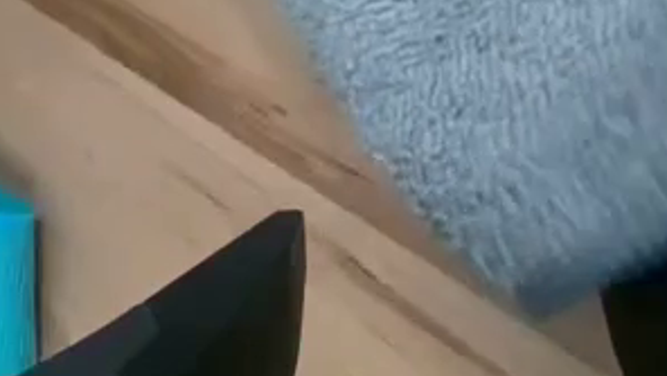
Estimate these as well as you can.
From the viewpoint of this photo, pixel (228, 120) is 17.1 centimetres away.
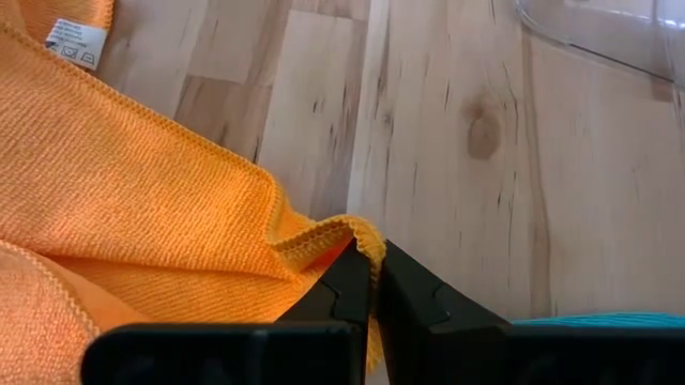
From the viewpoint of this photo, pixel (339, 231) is 11.7 centimetres away.
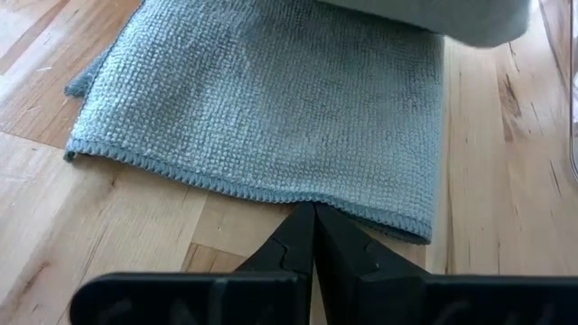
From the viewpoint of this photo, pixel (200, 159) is 10.4 centimetres away.
